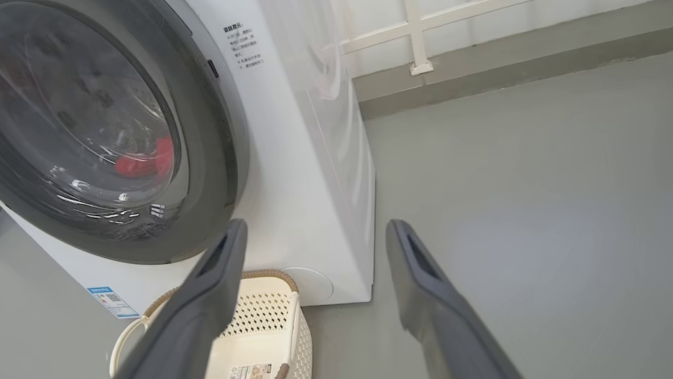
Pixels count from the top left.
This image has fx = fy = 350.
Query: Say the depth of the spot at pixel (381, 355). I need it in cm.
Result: 54.3cm
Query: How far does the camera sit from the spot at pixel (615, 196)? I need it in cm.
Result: 60.1cm
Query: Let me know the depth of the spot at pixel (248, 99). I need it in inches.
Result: 15.2in
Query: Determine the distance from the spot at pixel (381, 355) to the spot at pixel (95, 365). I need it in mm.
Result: 625mm
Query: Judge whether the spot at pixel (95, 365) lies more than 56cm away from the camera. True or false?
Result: true
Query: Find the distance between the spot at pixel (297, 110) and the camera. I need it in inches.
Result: 15.5in
